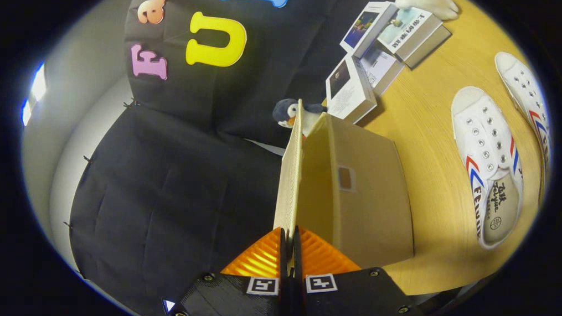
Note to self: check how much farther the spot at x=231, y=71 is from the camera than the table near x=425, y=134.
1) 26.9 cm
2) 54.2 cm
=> 2
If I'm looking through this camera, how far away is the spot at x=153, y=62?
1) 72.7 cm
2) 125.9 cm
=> 1
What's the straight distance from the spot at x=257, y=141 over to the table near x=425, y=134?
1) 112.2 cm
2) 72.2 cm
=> 1
